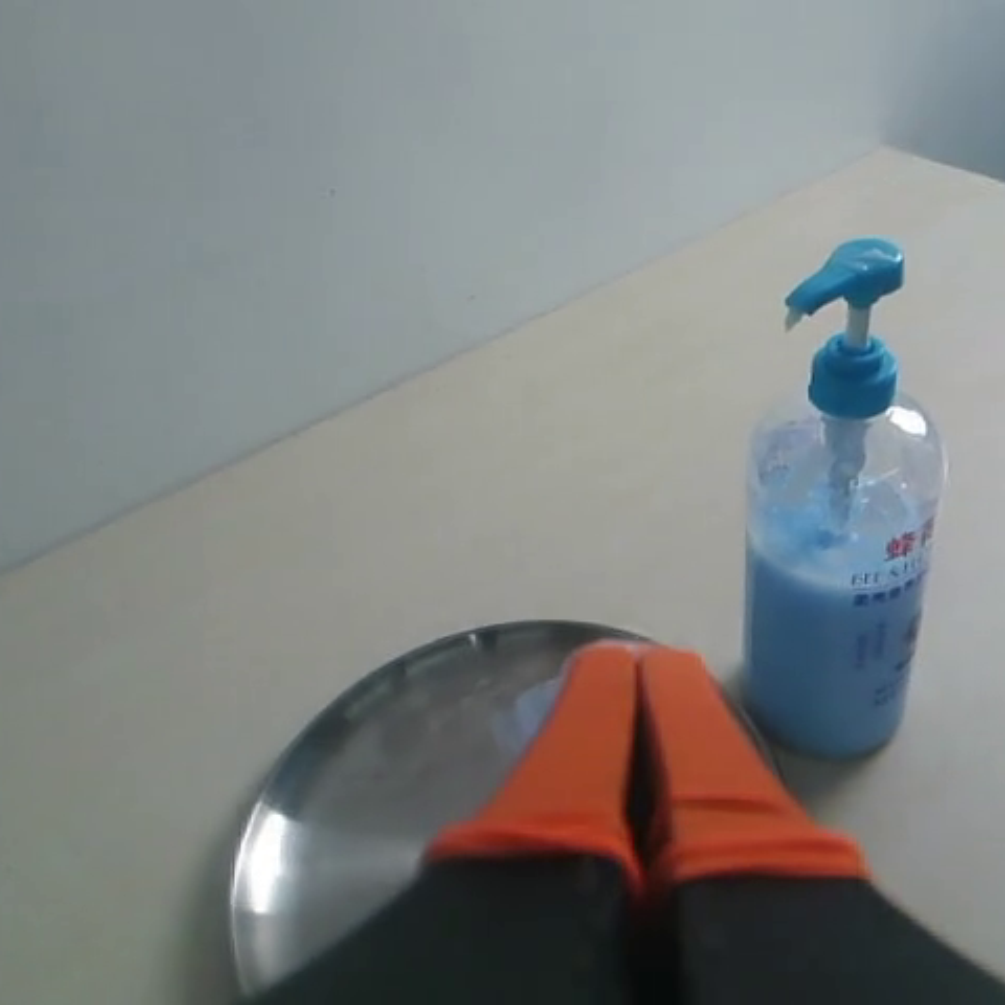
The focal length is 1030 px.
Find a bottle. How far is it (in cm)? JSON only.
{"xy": [844, 482], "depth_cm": 43.1}
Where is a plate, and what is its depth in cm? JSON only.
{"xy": [413, 748], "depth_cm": 52.5}
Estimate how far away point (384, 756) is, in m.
0.521
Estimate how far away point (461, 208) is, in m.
0.766
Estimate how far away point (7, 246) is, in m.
0.567
